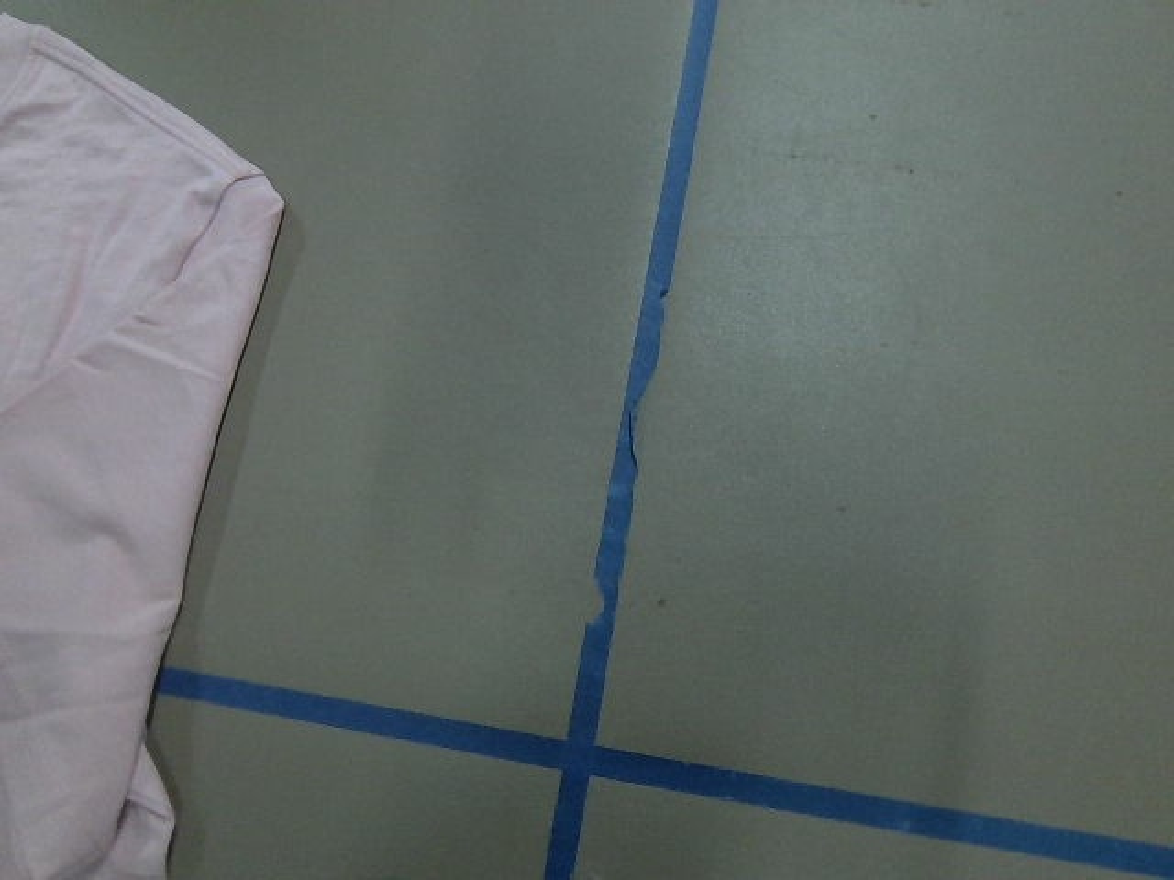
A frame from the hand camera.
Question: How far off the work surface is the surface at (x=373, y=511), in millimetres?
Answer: Its height is 0 millimetres.

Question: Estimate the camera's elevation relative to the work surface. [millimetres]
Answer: It's 315 millimetres up.

